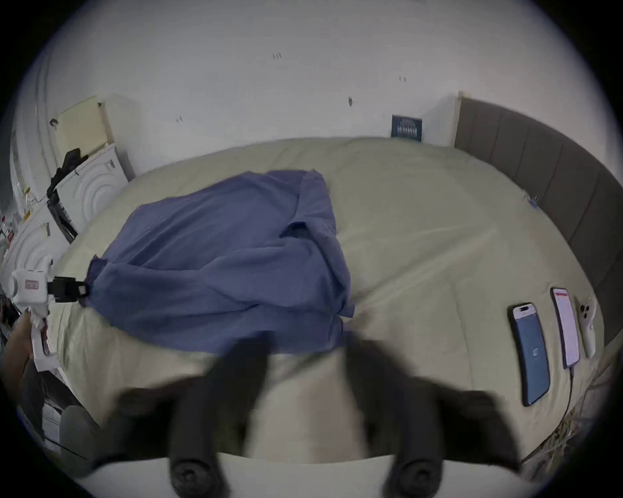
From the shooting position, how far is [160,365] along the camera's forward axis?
0.477 ft

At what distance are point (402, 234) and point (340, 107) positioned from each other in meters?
0.846

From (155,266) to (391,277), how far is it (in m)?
0.387

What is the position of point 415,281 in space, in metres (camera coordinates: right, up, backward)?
(0.129, -0.040, -0.209)

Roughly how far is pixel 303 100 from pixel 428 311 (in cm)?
100.0

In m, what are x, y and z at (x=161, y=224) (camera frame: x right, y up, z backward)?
(-0.363, 0.061, -0.359)

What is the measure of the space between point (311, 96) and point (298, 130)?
0.199 meters

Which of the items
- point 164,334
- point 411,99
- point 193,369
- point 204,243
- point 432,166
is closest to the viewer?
point 193,369

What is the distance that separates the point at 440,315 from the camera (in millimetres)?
174

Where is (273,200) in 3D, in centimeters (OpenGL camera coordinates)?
(-7.0, 9.0, -33.6)

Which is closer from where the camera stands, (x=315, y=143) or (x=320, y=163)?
(x=320, y=163)

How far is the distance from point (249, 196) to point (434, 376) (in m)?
0.407

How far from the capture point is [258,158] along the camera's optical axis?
1.957 ft

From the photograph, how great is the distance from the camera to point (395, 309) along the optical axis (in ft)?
0.615

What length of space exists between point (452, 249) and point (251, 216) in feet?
1.105

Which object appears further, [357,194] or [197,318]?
[357,194]

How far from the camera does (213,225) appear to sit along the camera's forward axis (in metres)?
0.306

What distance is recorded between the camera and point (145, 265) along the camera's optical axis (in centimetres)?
26.5

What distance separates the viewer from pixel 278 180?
14.45 inches

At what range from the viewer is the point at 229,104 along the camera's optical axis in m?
0.740

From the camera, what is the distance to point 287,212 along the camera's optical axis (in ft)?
1.022

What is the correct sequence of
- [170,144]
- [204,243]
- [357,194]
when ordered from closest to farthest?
1. [204,243]
2. [357,194]
3. [170,144]
